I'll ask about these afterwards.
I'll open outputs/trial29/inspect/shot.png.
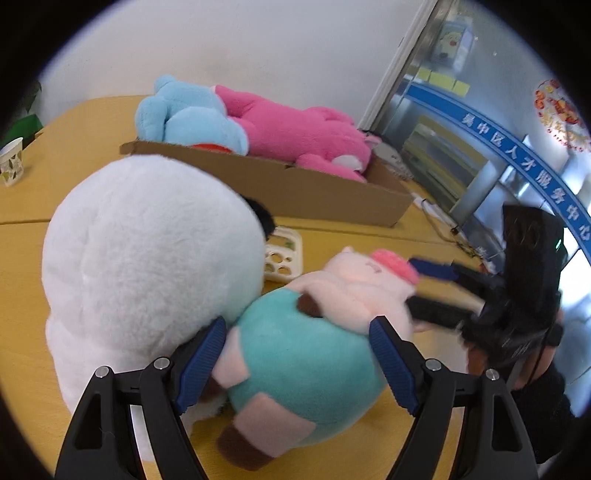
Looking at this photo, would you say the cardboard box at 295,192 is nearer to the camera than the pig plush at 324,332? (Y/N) N.
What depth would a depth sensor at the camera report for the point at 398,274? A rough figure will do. Approx. 6 in.
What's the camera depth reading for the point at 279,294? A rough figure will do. Approx. 5 in.
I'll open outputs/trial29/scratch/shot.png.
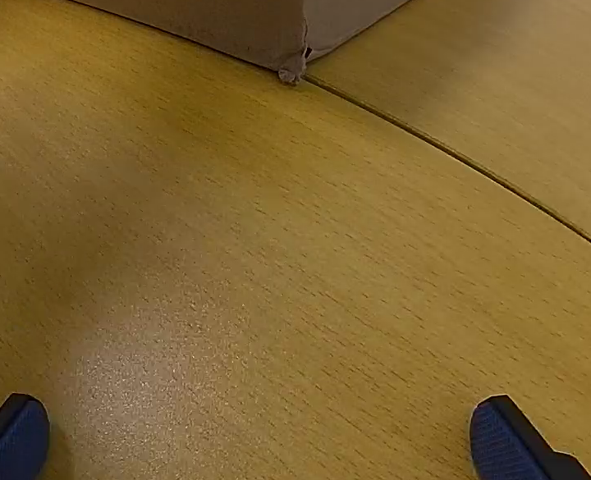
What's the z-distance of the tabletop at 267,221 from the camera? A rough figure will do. Approx. 6 in.
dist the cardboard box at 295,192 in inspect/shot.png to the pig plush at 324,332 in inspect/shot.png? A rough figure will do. Approx. 8 in.
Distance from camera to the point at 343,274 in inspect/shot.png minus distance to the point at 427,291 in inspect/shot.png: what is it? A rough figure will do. Approx. -7 in.
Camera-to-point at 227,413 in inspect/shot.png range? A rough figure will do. Approx. 5 in.
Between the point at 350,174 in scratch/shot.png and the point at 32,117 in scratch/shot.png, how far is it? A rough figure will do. Approx. 5 in.
